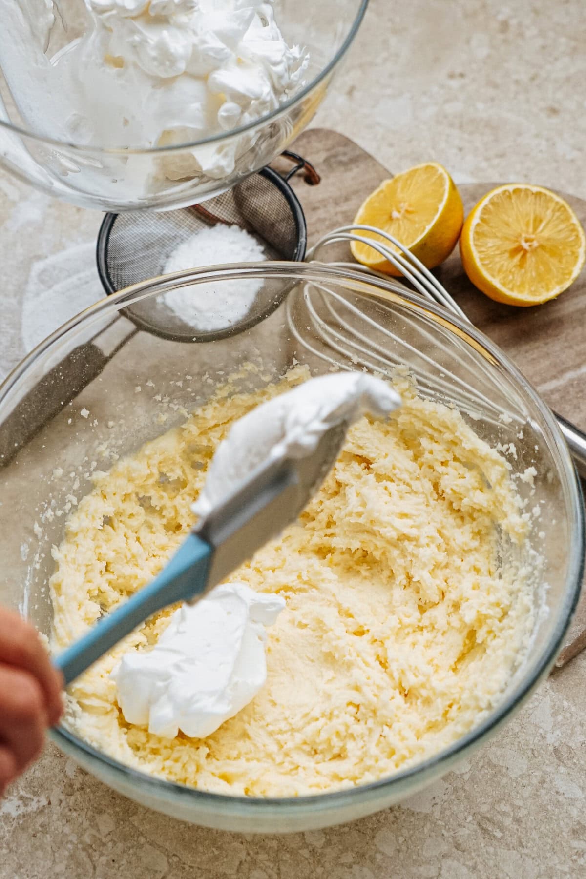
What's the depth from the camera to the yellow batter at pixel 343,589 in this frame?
Approx. 61.6 centimeters.
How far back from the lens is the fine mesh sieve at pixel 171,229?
Approx. 75.0 centimeters.
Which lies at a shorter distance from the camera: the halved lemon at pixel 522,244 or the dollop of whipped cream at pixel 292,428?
The dollop of whipped cream.
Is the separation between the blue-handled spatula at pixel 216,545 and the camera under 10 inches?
No.
